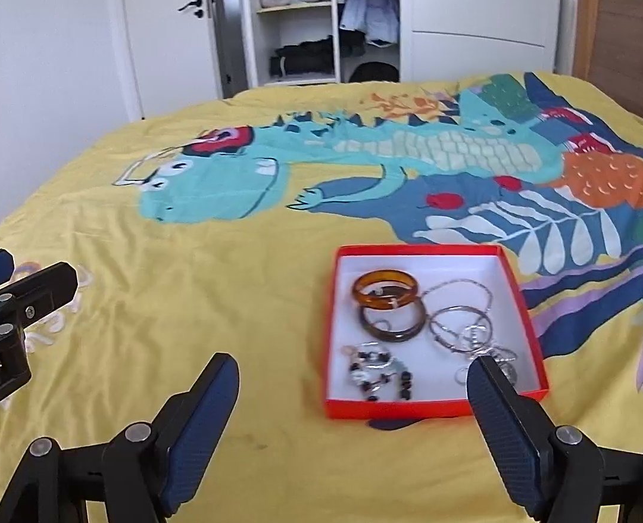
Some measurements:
[request] Estimate how far from the lens the point at <599, 348> is. Round it. Reply in plain English.
[reply] The camera is 30 cm from the point at <599, 348>.
[request] Estimate how far from the lens the point at <465, 55> is. Round it. Reply in plain English.
[reply] The camera is 133 cm from the point at <465, 55>.
[request] Estimate how far from the lens the point at <158, 14> is. Round it. Reply in plain English.
[reply] The camera is 165 cm from the point at <158, 14>.
[request] Estimate how far from the lens the point at <216, 464> is. Round it. Reply in plain English.
[reply] The camera is 28 cm from the point at <216, 464>.
